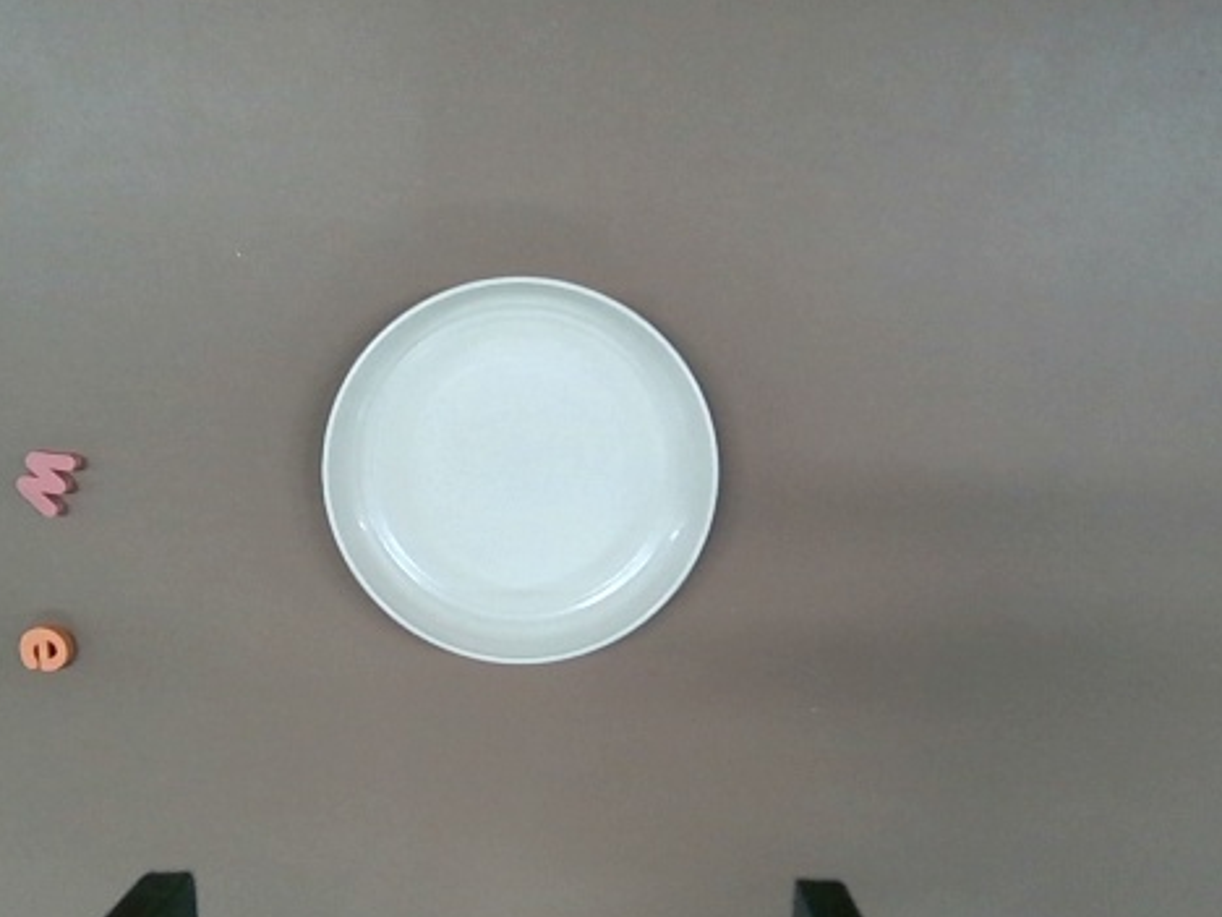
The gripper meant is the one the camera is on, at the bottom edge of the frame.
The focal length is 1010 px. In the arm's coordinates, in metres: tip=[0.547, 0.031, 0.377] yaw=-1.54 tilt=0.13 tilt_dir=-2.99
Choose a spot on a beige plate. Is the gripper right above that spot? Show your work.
Beige plate: pixel (520, 471)
Where the gripper would land: (531, 477)
Error right in the picture ≈ -0.006 m
Error up in the picture ≈ 0.003 m
Picture right, in the arm's axes = (cos(yaw), sin(yaw)) = (cos(-1.54), sin(-1.54)) = (0.031, -1.000)
Picture up, in the arm's axes = (-sin(yaw), cos(yaw)) = (1.000, 0.031)
Move = error right × picture right + error up × picture up = -0.006 × (0.031, -1.000) + 0.003 × (1.000, 0.031) = (0.003, 0.006) m
Goal = tip + move = (0.547, 0.031) + (0.003, 0.006) = (0.550, 0.037) m
Distance to move = √(0.003² + 0.006²) = 0.007 m
Lined up (within 0.02 m)? 0.007 < 0.02, so yes
